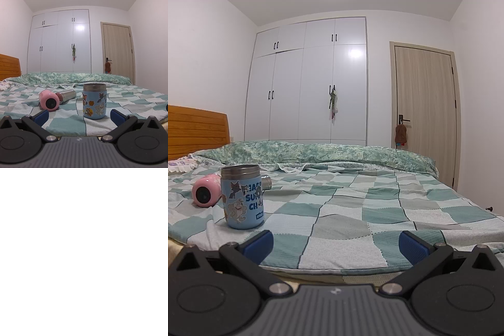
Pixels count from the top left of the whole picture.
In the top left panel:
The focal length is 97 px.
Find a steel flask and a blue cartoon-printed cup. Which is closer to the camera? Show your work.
Steel flask: pixel (66, 96), depth ~ 51.9 cm
Blue cartoon-printed cup: pixel (94, 101), depth ~ 29.0 cm
Depths: 29.0 < 51.9
Closer: blue cartoon-printed cup
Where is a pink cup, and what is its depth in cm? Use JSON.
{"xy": [49, 101], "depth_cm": 37.1}
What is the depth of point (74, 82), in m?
1.155
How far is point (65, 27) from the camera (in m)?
2.233
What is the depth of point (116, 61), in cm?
231.1
